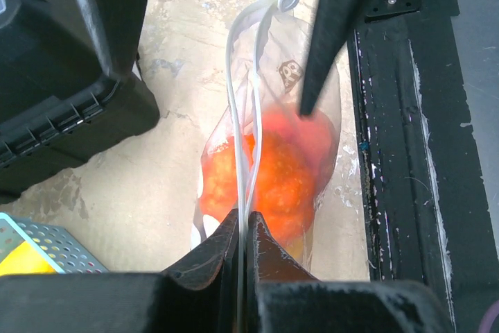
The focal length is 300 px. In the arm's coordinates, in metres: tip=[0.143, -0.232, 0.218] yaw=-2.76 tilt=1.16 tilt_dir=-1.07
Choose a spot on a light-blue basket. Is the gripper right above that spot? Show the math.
Light-blue basket: at (6, 230)
Spot straight below the gripper: (300, 242)
Offset right in the image ~ -0.339 m
Offset up in the image ~ 0.011 m
Image right, in the arm's axes = (cos(yaw), sin(yaw)) = (cos(-2.76), sin(-2.76)) = (-0.928, -0.372)
Image up, in the arm's axes = (-sin(yaw), cos(yaw)) = (0.372, -0.928)
Move = offset right * image right + offset up * image up = -0.339 * (-0.928, -0.372) + 0.011 * (0.372, -0.928) = (0.319, 0.116) m
Goal = tip + move = (0.143, -0.232) + (0.319, 0.116) = (0.462, -0.116) m
Length of the move = sqrt(0.319**2 + 0.116**2) = 0.339 m
Lined up (within 0.02 m)? 0.339 >= 0.02, so no
